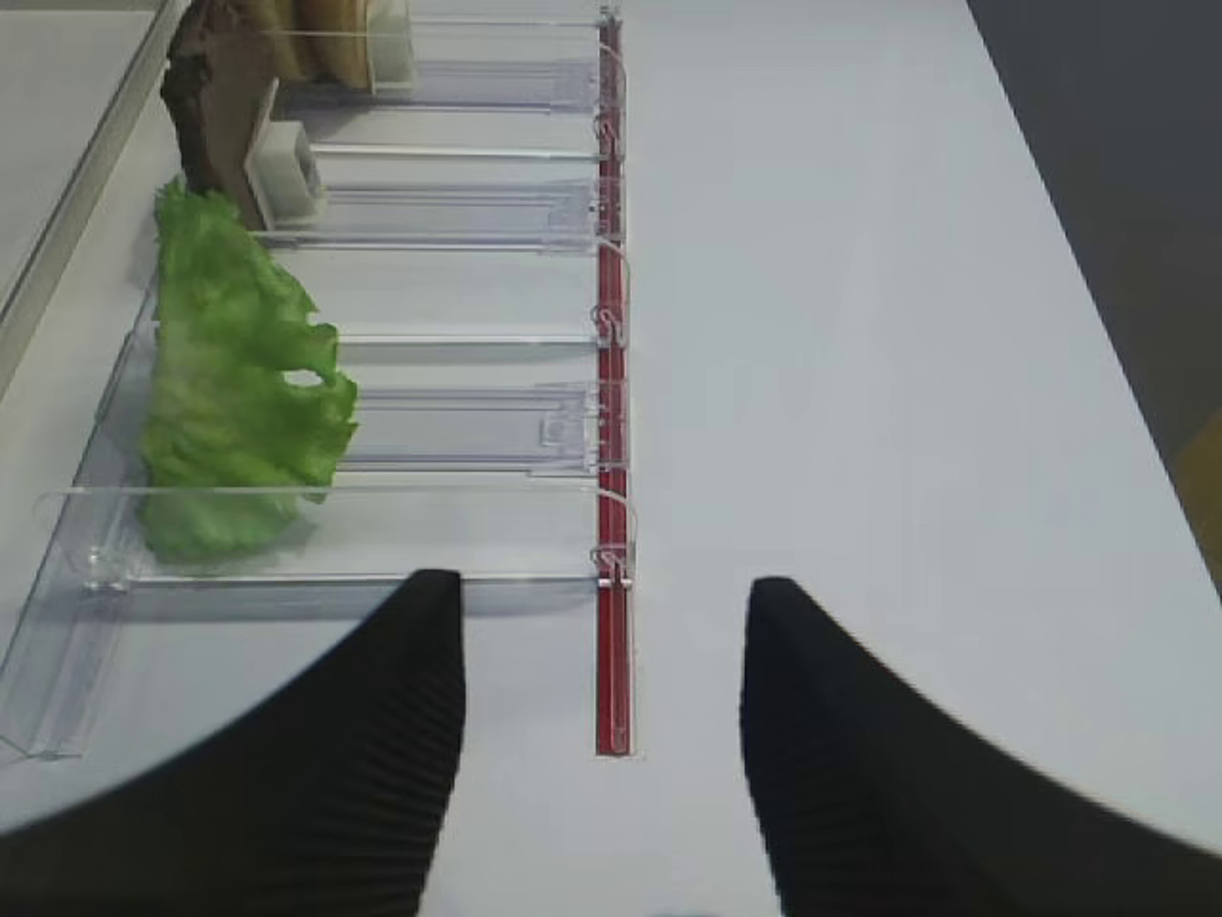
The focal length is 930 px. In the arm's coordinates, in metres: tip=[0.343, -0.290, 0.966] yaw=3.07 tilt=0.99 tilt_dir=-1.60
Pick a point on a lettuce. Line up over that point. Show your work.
Lettuce: at (231, 383)
Where the gripper would land: (642, 868)
Gap right in the picture ≈ -0.120 m
Gap up in the picture ≈ 0.124 m
Picture right, in the arm's axes = (cos(yaw), sin(yaw)) = (cos(3.07), sin(3.07)) = (-0.997, 0.072)
Picture up, in the arm's axes = (-sin(yaw), cos(yaw)) = (-0.072, -0.997)
Move = gap right × picture right + gap up × picture up = -0.120 × (-0.997, 0.072) + 0.124 × (-0.072, -0.997) = (0.111, -0.132) m
New position = tip + move = (0.343, -0.290) + (0.111, -0.132) = (0.454, -0.422) m
Length of the move = √(0.111² + (-0.132)²) = 0.172 m
Lined up to begin with (within 0.02 m)? 0.172 ≥ 0.02, so no
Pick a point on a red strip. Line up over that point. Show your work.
Red strip: at (611, 383)
Where the gripper would land: (642, 868)
Gap right in the picture ≈ -0.009 m
Gap up in the picture ≈ 0.173 m
Picture right, in the arm's axes = (cos(yaw), sin(yaw)) = (cos(3.07), sin(3.07)) = (-0.997, 0.072)
Picture up, in the arm's axes = (-sin(yaw), cos(yaw)) = (-0.072, -0.997)
Move = gap right × picture right + gap up × picture up = -0.009 × (-0.997, 0.072) + 0.173 × (-0.072, -0.997) = (-0.003, -0.173) m
New position = tip + move = (0.343, -0.290) + (-0.003, -0.173) = (0.340, -0.463) m
Length of the move = √((-0.003)² + (-0.173)²) = 0.173 m
Lined up to begin with (within 0.02 m)? 0.173 ≥ 0.02, so no
